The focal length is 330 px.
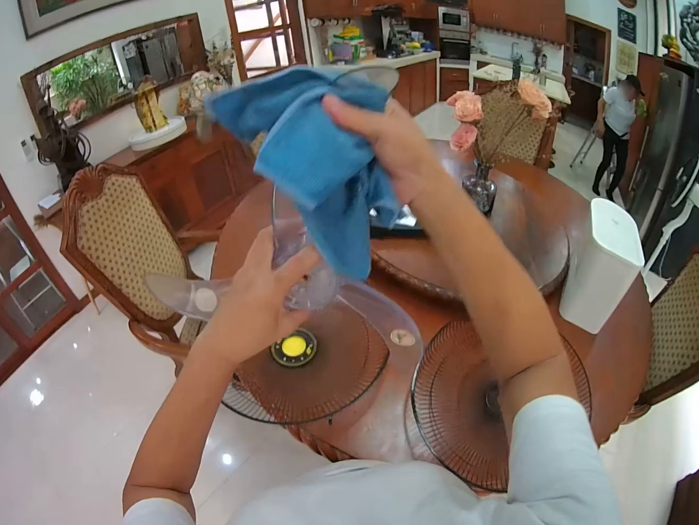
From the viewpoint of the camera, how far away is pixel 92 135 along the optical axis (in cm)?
147.9

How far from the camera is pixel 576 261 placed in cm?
80.1

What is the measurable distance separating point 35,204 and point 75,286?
73.3 cm

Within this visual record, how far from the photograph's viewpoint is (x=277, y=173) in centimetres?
21.6

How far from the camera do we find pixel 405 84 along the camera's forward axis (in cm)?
372.1

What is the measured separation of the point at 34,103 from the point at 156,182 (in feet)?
3.229

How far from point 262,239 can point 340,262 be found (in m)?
0.073

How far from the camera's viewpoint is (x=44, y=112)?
105.7 cm

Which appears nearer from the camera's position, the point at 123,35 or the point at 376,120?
the point at 376,120

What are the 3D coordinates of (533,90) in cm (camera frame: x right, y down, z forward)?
(48.0, -42.5, 64.9)

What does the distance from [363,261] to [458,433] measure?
512 millimetres

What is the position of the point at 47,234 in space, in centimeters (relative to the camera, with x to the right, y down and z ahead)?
(-203.2, -22.7, 153.1)

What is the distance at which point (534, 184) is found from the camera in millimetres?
1317

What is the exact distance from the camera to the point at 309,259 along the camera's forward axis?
10.81 inches

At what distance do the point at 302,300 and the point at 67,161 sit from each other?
196.3 centimetres

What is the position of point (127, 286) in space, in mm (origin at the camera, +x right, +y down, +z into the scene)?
(-749, 77, 933)

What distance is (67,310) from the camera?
1711 mm

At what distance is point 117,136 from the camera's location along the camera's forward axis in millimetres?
1658

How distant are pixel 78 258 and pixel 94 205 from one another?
20.1 centimetres

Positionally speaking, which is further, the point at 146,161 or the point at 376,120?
the point at 146,161
